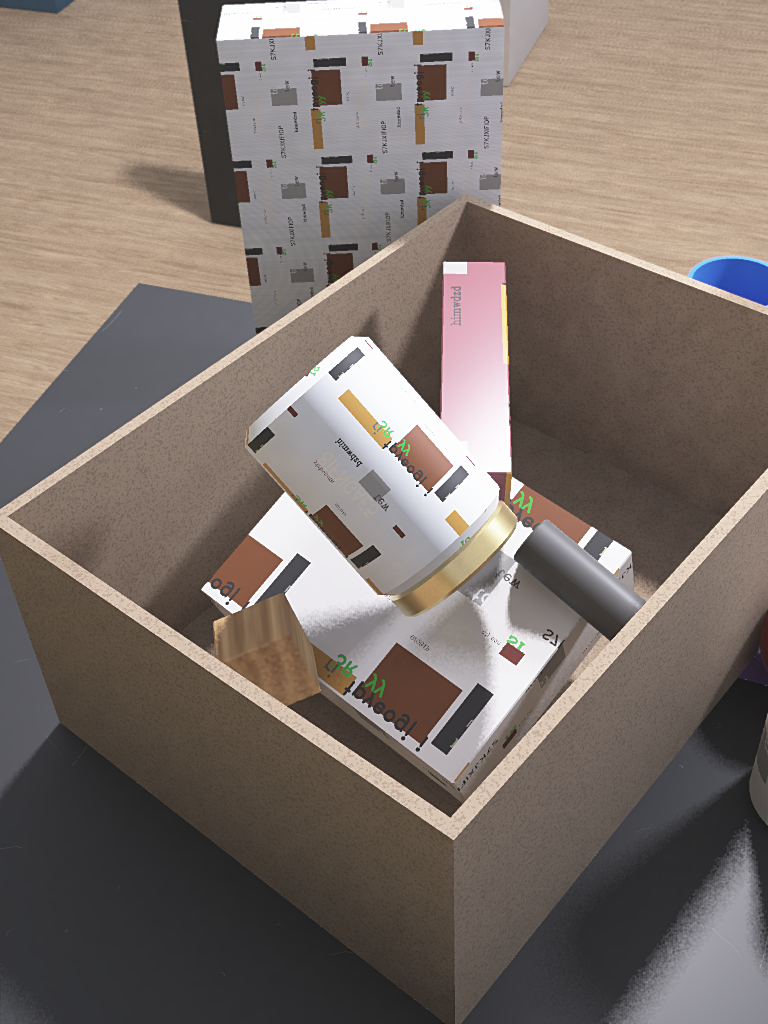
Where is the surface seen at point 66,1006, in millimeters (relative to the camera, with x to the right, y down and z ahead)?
(-159, 247, 635)

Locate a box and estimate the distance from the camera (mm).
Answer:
(354,130), 828 mm

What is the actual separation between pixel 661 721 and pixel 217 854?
9.86 inches

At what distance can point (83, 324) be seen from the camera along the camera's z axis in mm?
2428

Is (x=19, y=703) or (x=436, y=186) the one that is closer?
(x=19, y=703)

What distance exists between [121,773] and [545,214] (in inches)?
83.47

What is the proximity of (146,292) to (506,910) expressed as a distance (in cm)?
67.8

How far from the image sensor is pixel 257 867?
2.210 feet

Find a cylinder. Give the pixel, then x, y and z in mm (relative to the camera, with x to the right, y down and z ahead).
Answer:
(578, 579), at (102, 35, 665)

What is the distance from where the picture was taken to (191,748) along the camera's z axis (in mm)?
638

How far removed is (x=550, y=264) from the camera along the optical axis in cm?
83.6

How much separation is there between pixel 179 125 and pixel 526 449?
2337mm

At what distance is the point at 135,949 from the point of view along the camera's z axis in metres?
0.655

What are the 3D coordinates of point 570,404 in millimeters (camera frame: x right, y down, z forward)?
(132, -76, 898)

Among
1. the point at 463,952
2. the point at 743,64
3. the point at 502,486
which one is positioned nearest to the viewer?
the point at 463,952

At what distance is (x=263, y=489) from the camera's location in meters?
0.812

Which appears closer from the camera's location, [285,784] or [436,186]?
[285,784]

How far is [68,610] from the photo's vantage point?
2.110ft

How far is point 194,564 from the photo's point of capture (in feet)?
2.588
